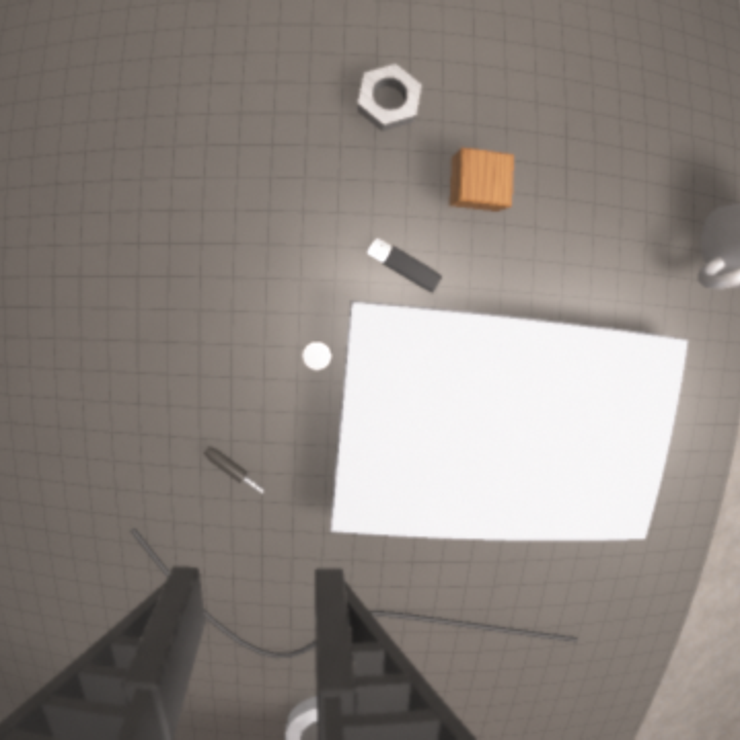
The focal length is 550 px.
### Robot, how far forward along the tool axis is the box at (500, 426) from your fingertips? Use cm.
Estimated 25.0 cm.

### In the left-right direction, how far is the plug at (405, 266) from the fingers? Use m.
0.074 m to the right, approximately.

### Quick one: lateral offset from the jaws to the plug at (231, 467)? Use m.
Approximately 0.047 m to the left.

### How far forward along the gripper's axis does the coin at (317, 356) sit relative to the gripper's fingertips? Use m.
The coin at (317, 356) is 0.290 m ahead.

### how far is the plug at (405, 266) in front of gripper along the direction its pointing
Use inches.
About 11.1 in along the axis.

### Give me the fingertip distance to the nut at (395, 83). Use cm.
Around 34.4 cm, I'd say.

